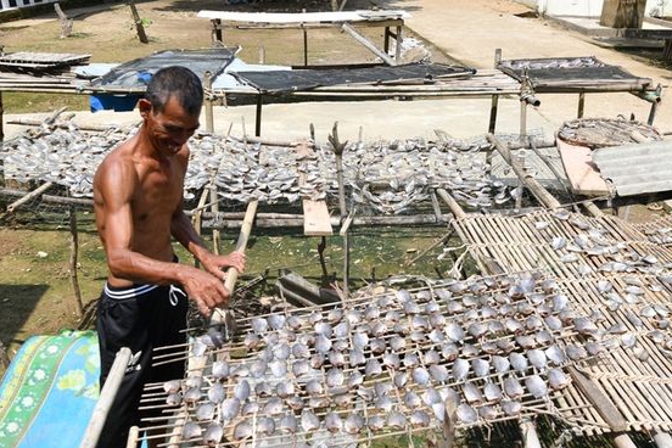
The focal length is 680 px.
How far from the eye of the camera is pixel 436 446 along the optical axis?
2594 mm

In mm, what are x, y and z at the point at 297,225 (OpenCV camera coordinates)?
(-332, 23, 5938)

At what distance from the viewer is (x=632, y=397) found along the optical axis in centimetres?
321

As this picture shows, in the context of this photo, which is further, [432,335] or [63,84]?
[63,84]

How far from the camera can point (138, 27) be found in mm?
17172

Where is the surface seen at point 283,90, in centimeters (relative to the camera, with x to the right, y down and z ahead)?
(-60, -149, 779)

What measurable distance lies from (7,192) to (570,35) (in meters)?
17.8

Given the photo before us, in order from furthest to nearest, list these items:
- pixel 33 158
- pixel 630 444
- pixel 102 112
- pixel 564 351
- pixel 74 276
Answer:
1. pixel 102 112
2. pixel 33 158
3. pixel 74 276
4. pixel 564 351
5. pixel 630 444

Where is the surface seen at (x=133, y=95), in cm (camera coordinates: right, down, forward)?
(-230, -145, 788)

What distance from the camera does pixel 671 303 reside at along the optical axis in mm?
4054

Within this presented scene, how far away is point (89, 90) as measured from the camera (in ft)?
23.9

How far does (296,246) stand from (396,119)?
4.60m

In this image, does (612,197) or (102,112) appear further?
(102,112)

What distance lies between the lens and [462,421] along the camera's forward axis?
295 cm

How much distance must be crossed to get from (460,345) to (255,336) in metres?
1.10

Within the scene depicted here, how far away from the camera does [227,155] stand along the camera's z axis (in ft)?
23.0

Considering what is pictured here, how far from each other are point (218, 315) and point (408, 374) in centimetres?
112

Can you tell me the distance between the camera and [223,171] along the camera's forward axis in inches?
259

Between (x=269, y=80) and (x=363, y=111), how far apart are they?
4181 mm

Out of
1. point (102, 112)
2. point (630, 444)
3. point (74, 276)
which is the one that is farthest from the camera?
point (102, 112)

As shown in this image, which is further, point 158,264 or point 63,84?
point 63,84

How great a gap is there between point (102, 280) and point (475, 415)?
15.9 feet

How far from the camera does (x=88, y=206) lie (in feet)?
19.6
